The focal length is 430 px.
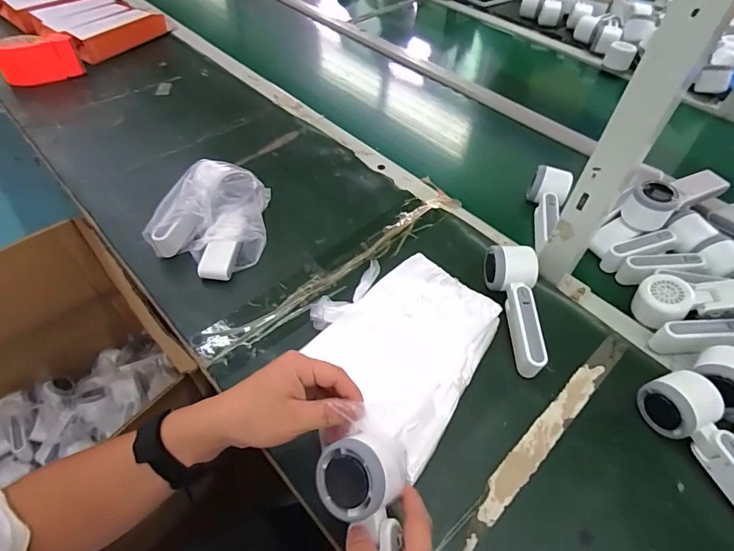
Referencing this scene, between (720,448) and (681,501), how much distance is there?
6.5cm

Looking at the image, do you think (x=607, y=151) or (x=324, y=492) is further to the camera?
(x=607, y=151)

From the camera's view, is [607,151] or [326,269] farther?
[326,269]

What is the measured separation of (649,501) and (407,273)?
340 millimetres

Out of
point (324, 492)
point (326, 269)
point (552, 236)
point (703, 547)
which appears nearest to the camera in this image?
point (324, 492)

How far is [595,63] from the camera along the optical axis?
1021mm

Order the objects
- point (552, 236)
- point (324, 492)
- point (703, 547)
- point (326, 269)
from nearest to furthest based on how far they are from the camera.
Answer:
1. point (324, 492)
2. point (703, 547)
3. point (552, 236)
4. point (326, 269)

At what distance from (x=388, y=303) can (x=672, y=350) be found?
0.352 metres

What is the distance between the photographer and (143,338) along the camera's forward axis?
3.380 feet

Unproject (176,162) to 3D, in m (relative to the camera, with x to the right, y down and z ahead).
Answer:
(-0.323, -0.192, 0.720)

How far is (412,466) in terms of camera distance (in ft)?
1.310

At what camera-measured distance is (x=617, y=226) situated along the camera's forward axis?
634 millimetres

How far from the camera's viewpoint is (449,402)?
0.444 m

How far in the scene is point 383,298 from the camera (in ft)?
1.647

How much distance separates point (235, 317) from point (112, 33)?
2.541ft

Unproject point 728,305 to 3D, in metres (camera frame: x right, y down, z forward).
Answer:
(0.430, 0.035, 0.505)

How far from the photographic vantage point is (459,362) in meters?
0.462

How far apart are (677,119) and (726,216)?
49.6 cm

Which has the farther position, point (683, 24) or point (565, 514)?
point (565, 514)

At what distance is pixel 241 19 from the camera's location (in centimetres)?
144.4

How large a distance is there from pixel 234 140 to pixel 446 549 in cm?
70.7

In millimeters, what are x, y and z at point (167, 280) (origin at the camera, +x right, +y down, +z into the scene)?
(-269, 6, 572)

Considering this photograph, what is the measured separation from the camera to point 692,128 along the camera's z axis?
95.2 centimetres
